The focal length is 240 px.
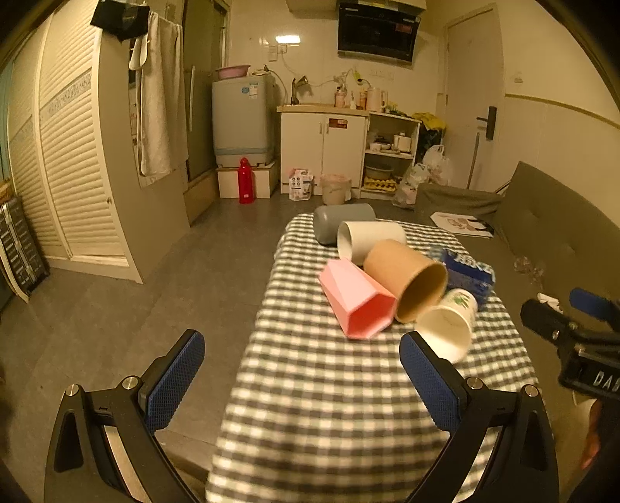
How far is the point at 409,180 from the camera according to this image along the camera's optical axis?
1.846 m

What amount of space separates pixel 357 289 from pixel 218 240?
1.308m

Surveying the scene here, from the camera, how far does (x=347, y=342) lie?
25.5 centimetres

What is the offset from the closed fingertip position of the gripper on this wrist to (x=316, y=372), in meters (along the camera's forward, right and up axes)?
(0.093, 0.016, -0.074)

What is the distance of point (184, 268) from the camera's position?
1170mm

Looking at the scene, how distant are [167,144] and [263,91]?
930mm

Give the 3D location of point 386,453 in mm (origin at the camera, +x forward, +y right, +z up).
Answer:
(149, 74, -164)

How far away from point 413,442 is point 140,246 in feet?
4.215

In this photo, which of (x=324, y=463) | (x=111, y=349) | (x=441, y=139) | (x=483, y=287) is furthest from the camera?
(x=441, y=139)

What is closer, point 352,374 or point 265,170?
point 352,374

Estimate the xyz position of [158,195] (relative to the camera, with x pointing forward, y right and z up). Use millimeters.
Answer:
(1113, -792, 387)

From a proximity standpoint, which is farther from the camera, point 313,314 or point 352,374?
point 313,314

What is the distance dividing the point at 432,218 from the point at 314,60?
1.848 metres

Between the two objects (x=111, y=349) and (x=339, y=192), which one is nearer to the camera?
(x=111, y=349)

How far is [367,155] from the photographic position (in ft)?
6.348

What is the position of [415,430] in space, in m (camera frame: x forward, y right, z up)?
(0.163, 0.106, -0.155)

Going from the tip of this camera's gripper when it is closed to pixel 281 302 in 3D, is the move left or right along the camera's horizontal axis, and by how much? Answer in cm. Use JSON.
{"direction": "left", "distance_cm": 2.5}

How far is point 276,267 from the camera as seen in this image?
365 mm

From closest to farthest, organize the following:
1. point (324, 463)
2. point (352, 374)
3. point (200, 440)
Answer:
point (324, 463)
point (352, 374)
point (200, 440)

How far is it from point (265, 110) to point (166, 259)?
1.317 meters

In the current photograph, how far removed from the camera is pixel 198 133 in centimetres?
149.9

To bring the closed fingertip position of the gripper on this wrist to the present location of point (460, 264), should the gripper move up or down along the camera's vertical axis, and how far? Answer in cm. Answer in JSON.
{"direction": "up", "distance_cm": 3.6}

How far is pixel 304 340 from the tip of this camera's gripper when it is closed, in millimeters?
137

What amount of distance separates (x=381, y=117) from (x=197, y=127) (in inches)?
60.86

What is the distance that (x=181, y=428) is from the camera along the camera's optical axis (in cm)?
53.6

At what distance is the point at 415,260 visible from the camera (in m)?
0.250

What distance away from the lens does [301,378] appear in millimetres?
218
